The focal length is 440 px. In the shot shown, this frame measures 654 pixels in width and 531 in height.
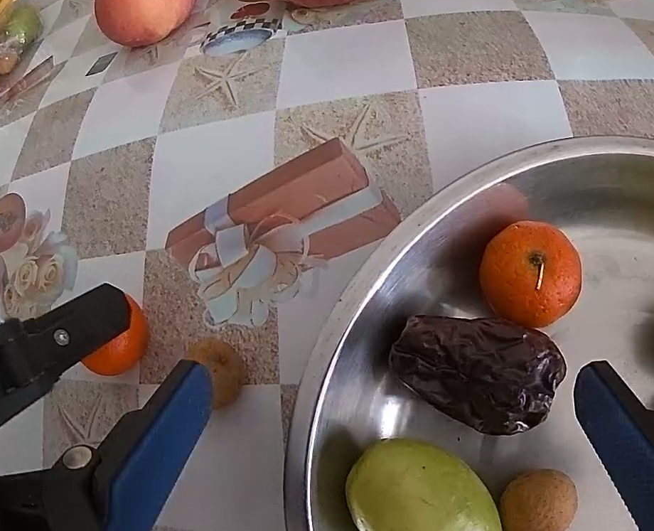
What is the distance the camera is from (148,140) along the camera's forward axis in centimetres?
20.6

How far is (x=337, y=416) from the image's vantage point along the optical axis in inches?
4.92

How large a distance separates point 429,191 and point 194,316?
107 mm

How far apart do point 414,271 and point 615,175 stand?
8.2 cm

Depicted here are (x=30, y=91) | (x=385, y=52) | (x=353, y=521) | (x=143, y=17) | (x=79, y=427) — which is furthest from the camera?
(x=30, y=91)

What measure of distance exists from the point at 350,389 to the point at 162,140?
15.3cm

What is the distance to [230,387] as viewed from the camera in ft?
0.481

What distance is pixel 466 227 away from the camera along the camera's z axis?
0.137 meters

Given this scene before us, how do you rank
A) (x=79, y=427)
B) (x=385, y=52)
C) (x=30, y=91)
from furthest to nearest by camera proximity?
(x=30, y=91) → (x=385, y=52) → (x=79, y=427)

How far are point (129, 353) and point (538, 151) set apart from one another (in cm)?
16.7

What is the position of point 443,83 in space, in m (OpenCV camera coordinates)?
(0.050, -0.080, 0.176)

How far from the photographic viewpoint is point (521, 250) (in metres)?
0.126

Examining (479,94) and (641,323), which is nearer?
(641,323)

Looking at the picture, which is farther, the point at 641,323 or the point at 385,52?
the point at 385,52

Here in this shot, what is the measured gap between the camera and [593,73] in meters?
0.161

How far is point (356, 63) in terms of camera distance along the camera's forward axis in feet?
0.631

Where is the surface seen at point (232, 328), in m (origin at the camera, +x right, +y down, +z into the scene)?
(-0.038, 0.025, 0.168)

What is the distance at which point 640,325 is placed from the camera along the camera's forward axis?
0.432ft

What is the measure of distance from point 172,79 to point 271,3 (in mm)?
81

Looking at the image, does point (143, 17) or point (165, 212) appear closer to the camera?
point (165, 212)

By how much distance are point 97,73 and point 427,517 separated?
12.04 inches

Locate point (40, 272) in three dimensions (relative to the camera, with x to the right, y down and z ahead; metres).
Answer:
(-0.158, 0.006, 0.202)

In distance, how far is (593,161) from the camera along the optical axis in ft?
0.416
